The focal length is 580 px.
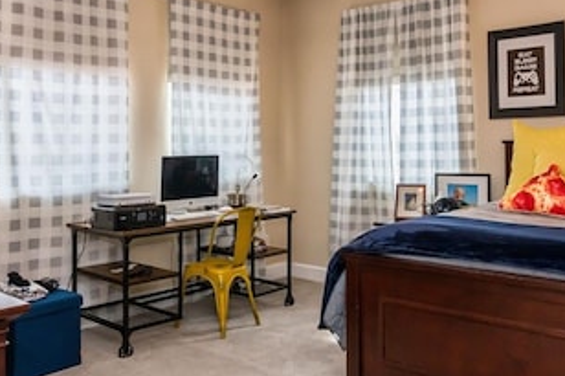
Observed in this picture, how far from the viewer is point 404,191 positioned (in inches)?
169

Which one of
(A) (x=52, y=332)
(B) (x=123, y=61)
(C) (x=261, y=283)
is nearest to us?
(A) (x=52, y=332)

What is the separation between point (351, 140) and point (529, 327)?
291 cm

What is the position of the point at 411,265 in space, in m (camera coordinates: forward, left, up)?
(2.31, -0.52, -0.30)

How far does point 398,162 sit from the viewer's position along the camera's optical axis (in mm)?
4509

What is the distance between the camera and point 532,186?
9.91ft

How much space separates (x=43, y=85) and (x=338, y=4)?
2.47 m

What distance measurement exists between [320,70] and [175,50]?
1.30 m

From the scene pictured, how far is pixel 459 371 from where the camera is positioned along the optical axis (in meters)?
2.20

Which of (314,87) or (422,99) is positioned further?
(314,87)

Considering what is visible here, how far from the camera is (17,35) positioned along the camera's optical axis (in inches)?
141

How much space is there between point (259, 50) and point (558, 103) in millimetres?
2502

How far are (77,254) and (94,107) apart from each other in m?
0.98

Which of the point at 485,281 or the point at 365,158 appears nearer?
the point at 485,281

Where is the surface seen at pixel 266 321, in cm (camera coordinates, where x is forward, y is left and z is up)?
(406, 10, -92)

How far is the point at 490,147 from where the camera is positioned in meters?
4.04

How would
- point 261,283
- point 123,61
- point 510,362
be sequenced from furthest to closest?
point 261,283, point 123,61, point 510,362

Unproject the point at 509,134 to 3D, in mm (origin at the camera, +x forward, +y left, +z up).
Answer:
(3943, -1571, 370)

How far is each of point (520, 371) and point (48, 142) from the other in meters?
3.02

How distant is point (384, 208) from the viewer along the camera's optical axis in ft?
15.1

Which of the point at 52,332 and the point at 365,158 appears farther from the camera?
the point at 365,158

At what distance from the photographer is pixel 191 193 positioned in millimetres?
4243

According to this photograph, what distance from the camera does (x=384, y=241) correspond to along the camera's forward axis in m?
2.41
